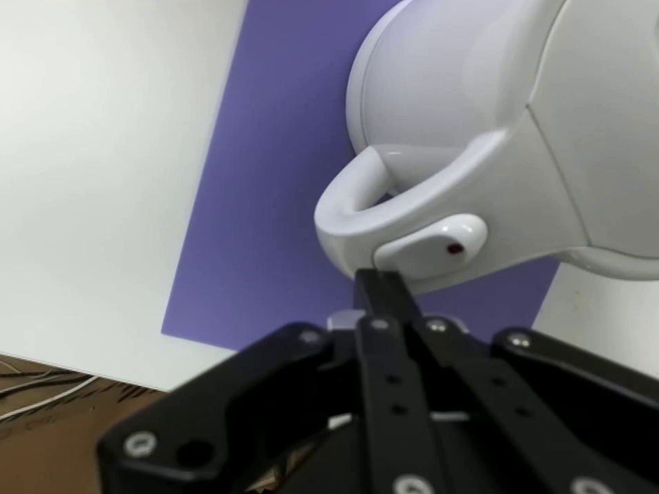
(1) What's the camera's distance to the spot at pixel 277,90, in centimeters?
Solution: 30.5
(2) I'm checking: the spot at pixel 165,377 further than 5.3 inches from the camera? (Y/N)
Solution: Y
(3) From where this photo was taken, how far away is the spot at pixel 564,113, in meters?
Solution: 0.153
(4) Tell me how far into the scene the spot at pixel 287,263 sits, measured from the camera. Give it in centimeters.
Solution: 33.3
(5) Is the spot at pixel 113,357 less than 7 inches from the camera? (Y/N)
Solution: N
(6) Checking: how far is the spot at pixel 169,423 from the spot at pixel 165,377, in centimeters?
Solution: 26.5
